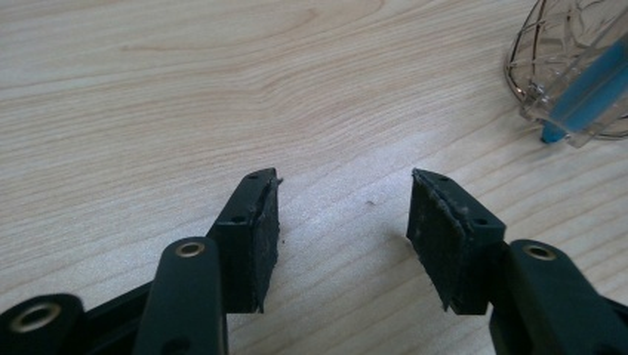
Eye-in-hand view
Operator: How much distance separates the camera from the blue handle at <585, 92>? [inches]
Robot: About 4.1 inches.
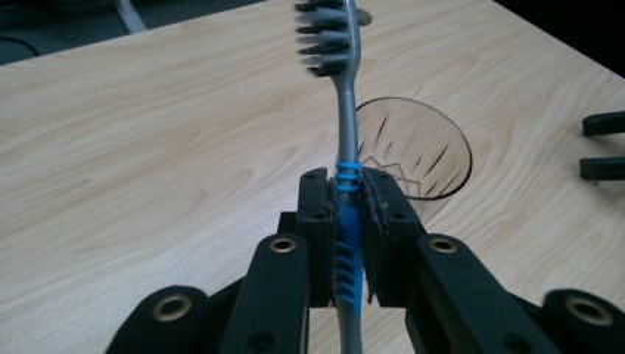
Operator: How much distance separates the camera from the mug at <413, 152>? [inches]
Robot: About 9.2 inches.
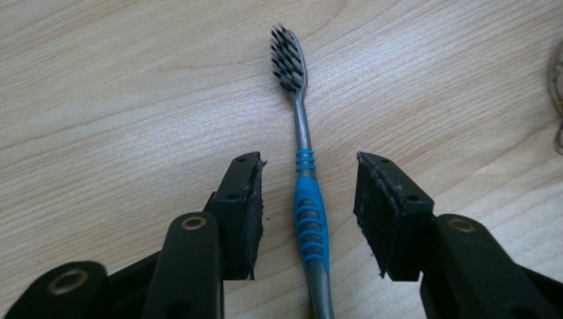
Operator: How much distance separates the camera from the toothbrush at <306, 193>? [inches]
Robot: About 4.6 inches.
